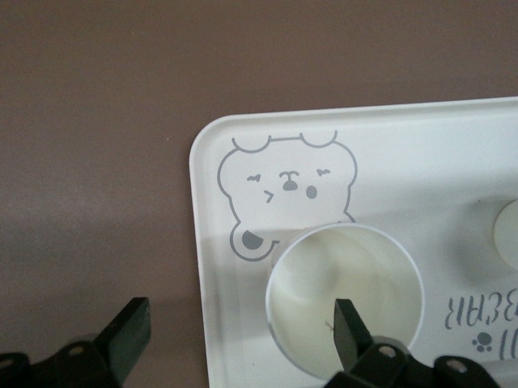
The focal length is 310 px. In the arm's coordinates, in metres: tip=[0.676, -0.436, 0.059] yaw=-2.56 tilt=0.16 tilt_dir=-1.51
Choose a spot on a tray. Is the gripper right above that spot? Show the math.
Tray: pixel (423, 173)
Where the gripper would land: (240, 288)
Offset right in the picture ≈ 0.141 m
Offset up in the picture ≈ 0.083 m
Picture right, in the arm's axes = (cos(yaw), sin(yaw)) = (cos(-2.56), sin(-2.56)) = (-0.836, -0.549)
Picture up, in the arm's axes = (-sin(yaw), cos(yaw)) = (0.549, -0.836)
Move = offset right × picture right + offset up × picture up = 0.141 × (-0.836, -0.549) + 0.083 × (0.549, -0.836) = (-0.072, -0.147) m
Target = tip + move = (0.676, -0.436) + (-0.072, -0.147) = (0.604, -0.583) m
Distance to move = √((-0.072)² + (-0.147)²) = 0.164 m
Lined up (within 0.02 m)? 0.164 ≥ 0.02, so no
